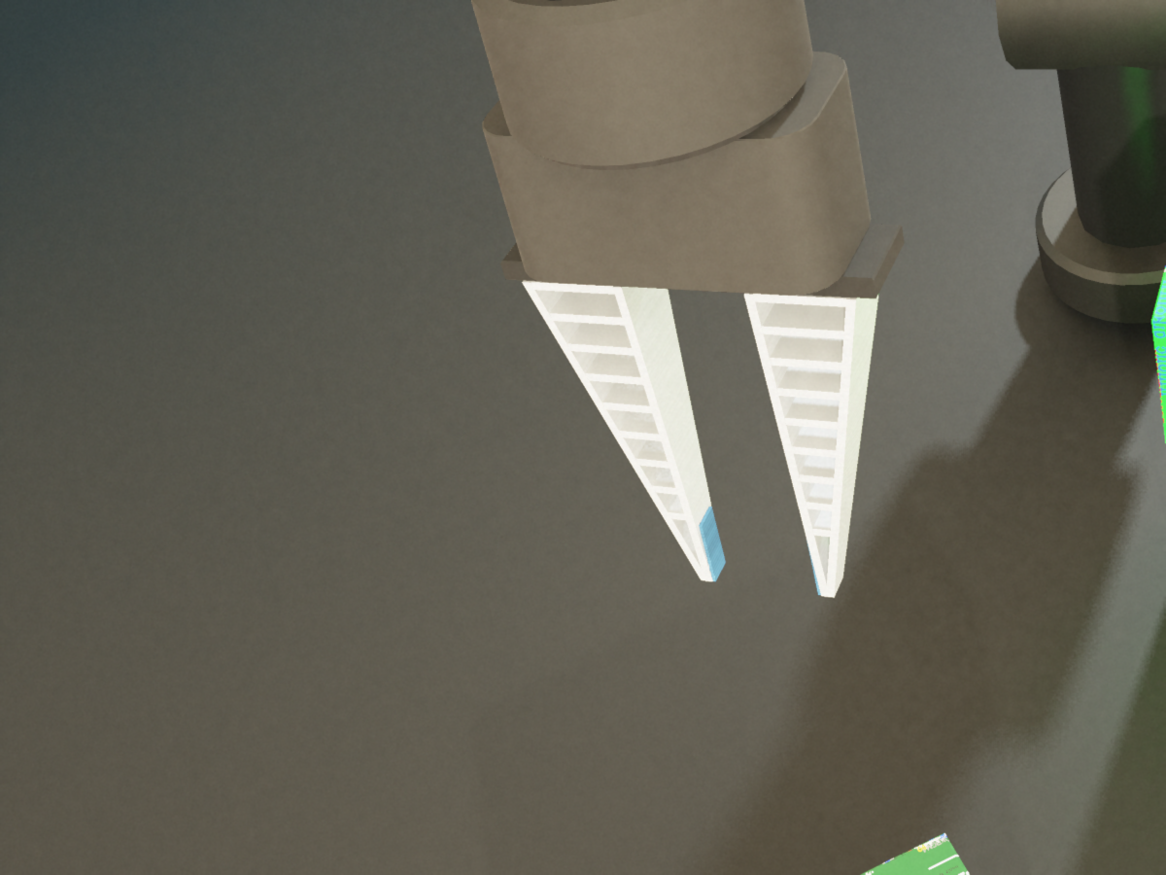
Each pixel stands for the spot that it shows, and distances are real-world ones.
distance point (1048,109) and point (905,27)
Roughly 0.131 m
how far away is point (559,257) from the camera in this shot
Roughly 0.451 m
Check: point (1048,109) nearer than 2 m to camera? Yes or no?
Yes
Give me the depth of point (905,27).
Roughly 1.144 m
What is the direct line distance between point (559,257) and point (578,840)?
Roughly 0.436 m
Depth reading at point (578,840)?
Roughly 0.824 m
